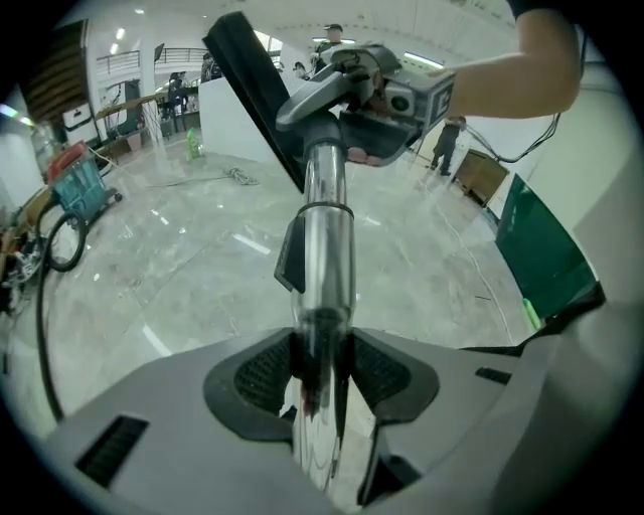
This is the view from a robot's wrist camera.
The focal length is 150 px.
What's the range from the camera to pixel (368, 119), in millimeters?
Roughly 126 millimeters from the viewpoint.
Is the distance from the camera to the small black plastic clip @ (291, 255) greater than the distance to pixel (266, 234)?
no
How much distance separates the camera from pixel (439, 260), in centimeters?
Its depth is about 55.8 centimeters.
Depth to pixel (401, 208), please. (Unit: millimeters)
Maybe 790 millimeters.
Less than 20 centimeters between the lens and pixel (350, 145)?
yes
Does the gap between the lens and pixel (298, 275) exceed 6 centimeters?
yes
